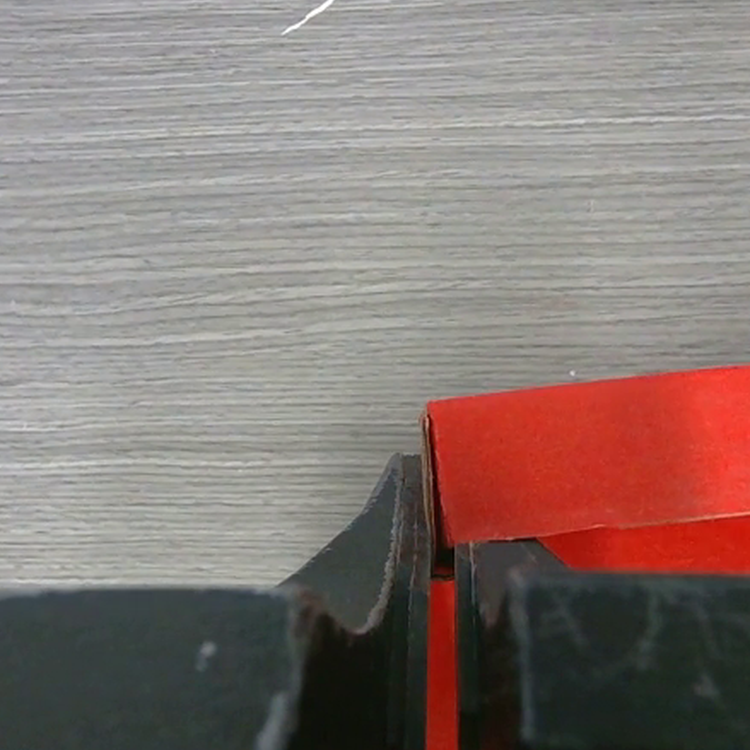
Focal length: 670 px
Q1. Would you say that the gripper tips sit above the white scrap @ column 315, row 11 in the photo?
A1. No.

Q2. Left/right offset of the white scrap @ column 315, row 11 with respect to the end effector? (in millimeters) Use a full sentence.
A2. Measured sideways from the fingers, the position of the white scrap @ column 315, row 11 is 41 millimeters left.

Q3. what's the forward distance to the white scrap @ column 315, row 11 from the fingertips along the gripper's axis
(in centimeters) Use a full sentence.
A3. Only counting the approach direction, the white scrap @ column 315, row 11 is forward of the fingertip plane by 15.6 centimeters.

